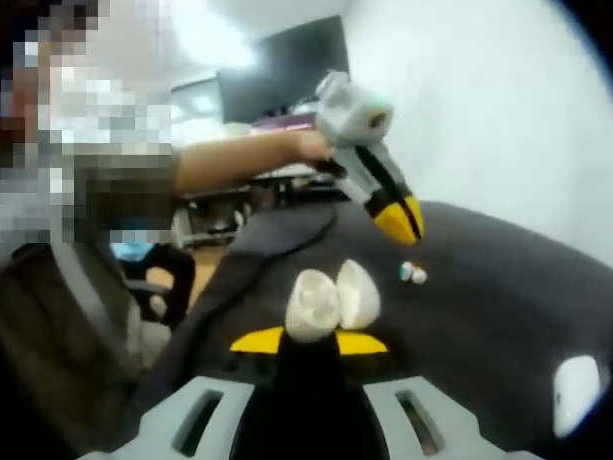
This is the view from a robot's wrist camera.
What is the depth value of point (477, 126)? 17.7 in
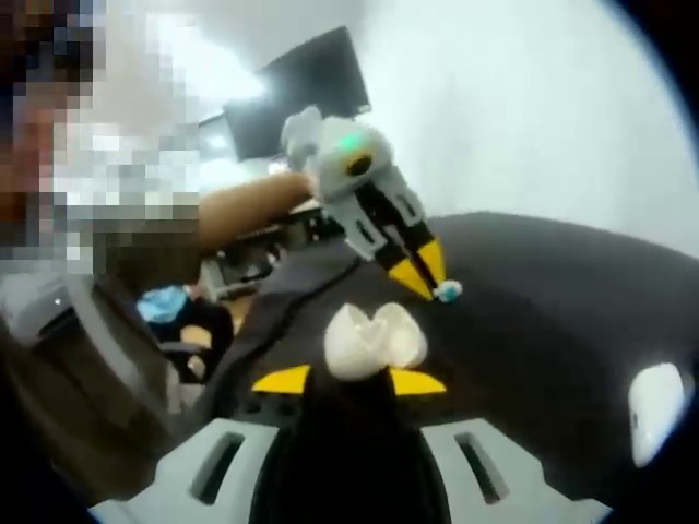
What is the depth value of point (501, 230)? 16.0 in
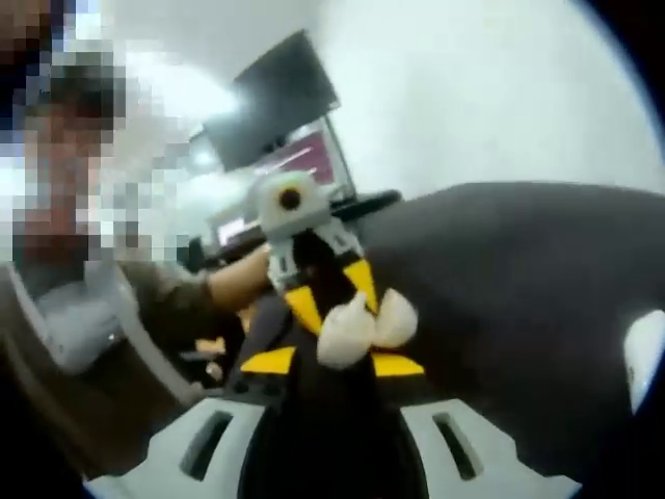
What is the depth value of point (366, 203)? 52.9 in
